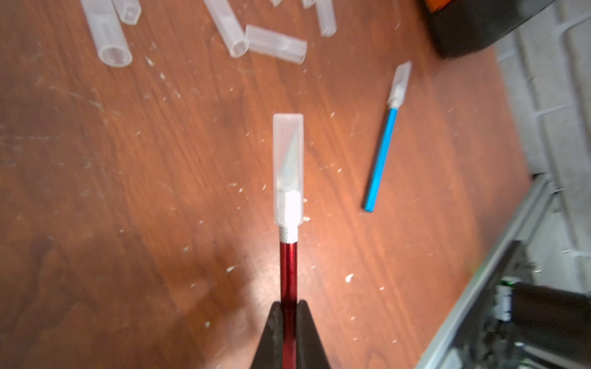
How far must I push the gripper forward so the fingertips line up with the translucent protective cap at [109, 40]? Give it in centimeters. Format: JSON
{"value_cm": 5.9}
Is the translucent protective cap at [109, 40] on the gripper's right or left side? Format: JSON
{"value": "left"}
